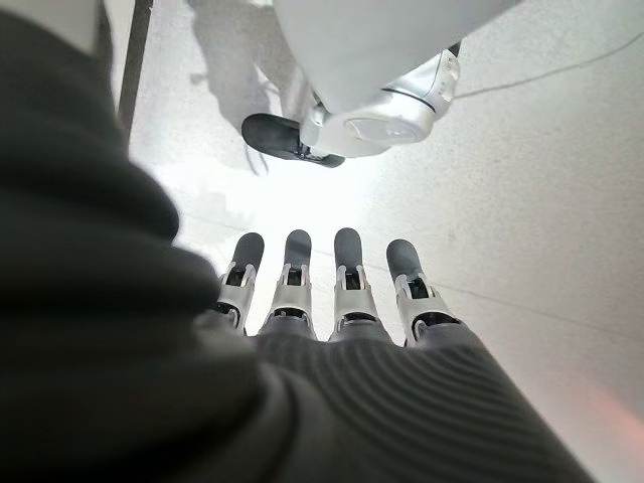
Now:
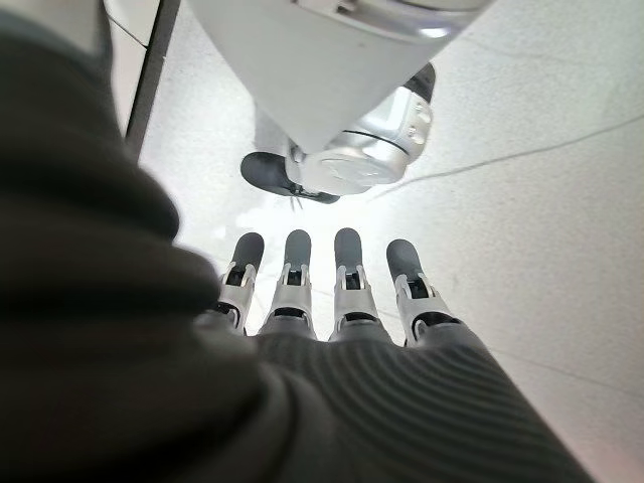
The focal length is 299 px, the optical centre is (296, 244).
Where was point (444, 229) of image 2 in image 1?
[444, 188]
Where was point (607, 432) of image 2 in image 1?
[582, 365]
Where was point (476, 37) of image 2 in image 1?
out of view
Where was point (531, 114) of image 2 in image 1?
[529, 69]
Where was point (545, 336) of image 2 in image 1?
[531, 283]
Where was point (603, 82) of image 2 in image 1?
[596, 37]
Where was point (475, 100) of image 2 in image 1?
[477, 55]
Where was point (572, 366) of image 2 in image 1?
[553, 309]
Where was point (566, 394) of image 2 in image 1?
[546, 334]
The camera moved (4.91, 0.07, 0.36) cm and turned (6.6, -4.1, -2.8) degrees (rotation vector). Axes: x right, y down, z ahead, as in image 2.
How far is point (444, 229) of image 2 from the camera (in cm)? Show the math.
In image 1: (444, 188)
Lens distortion: small
Without the rotation = (444, 188) rotated by (-6.6, 4.1, 2.8) degrees = (471, 230)
Disparity in x = 471 - 444 = 27 px
Pixels from centre = 471 - 296 = 175 px
Depth = (focal length * move right - pixels from centre * move ahead) / disparity = (299 * 4.91 - 175 * 0.36) / 27 = (1468.09 - 63) / 27 = 1405.09 / 27 = 52.0 cm
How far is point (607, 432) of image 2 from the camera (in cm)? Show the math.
In image 1: (582, 365)
Lens distortion: too large to triangulate
Depth ≈ 56.5 cm
